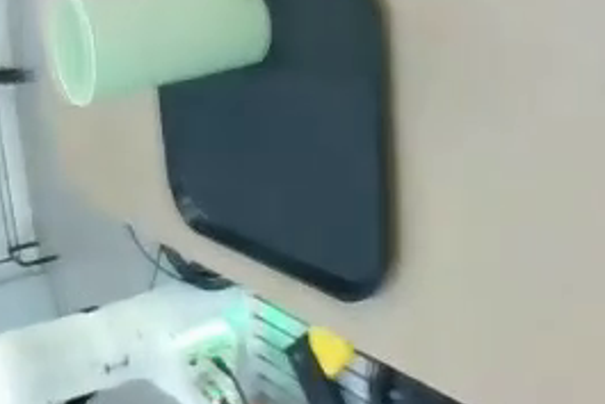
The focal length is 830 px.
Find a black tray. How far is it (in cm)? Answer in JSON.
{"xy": [277, 144], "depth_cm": 68.0}
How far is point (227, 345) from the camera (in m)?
1.116
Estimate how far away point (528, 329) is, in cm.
49.5
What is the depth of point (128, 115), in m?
0.931
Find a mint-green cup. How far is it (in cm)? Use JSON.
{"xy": [126, 42], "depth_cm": 57.4}
